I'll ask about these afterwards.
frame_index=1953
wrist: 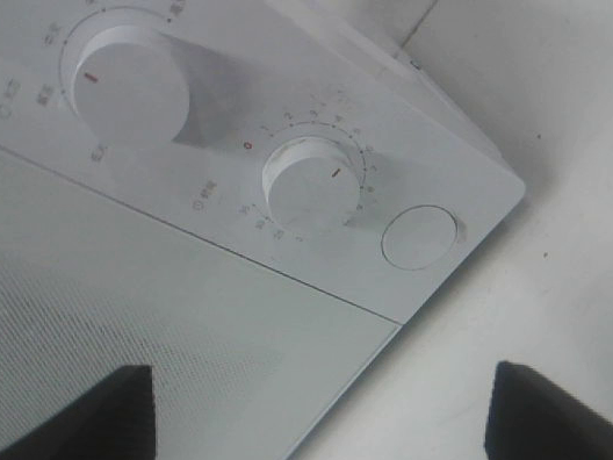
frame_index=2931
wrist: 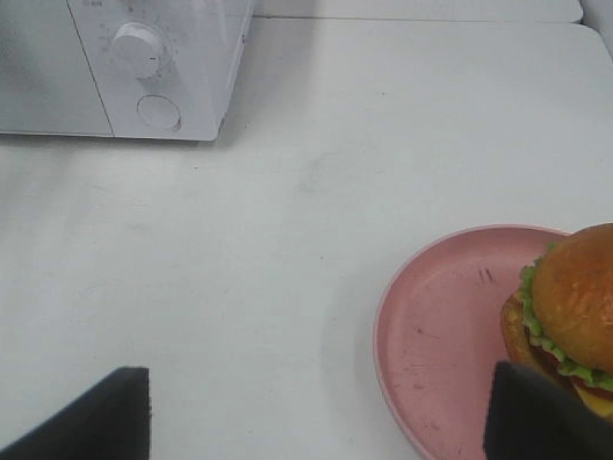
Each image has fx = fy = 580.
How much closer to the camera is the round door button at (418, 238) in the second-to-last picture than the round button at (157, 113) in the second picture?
0.231 m
